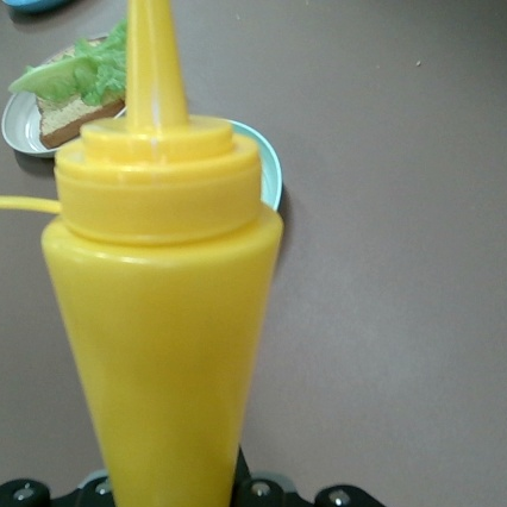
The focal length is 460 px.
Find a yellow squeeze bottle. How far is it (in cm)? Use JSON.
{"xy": [160, 246], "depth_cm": 7.1}
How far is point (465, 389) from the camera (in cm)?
27.2
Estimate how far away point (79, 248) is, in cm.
7.2
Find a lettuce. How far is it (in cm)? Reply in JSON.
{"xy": [91, 74], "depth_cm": 50.9}
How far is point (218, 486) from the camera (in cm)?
10.1
